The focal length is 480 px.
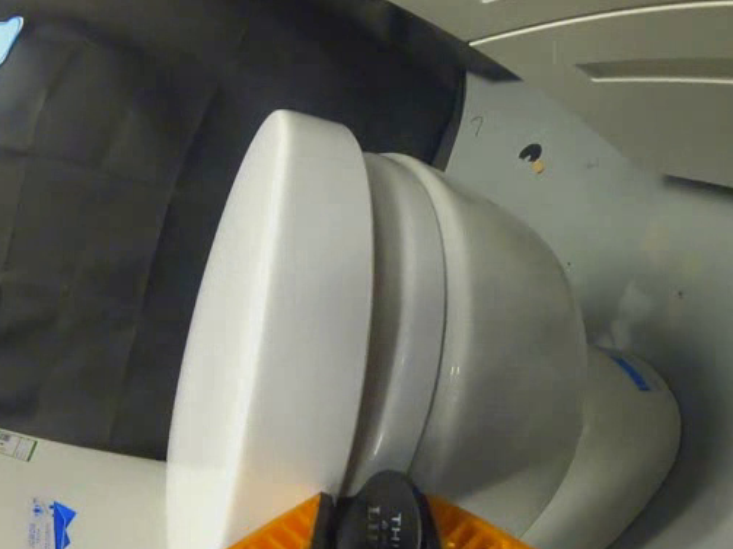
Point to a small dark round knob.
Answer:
[382,533]

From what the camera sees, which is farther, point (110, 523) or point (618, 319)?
point (618, 319)

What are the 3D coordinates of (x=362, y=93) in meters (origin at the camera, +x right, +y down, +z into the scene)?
(-0.011, -0.441, 0.949)

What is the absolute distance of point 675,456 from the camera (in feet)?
1.197

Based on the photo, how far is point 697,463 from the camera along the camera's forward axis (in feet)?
1.131

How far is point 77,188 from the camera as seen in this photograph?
2.735 ft

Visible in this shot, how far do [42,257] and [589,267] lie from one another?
3.300 ft

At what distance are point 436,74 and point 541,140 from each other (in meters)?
0.417

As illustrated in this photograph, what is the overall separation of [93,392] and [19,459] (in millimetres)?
662

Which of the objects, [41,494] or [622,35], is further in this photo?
[41,494]

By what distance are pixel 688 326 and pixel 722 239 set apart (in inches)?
4.57

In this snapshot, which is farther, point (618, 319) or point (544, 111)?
point (544, 111)

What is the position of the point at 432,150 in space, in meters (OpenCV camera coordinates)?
(0.143, -0.317, 1.021)

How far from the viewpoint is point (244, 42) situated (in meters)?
0.853

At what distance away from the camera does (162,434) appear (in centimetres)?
100.6

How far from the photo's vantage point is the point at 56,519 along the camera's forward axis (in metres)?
0.302

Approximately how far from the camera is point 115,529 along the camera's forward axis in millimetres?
325

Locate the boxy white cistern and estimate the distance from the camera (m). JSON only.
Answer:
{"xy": [45, 533], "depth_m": 0.280}

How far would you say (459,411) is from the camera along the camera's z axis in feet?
0.495
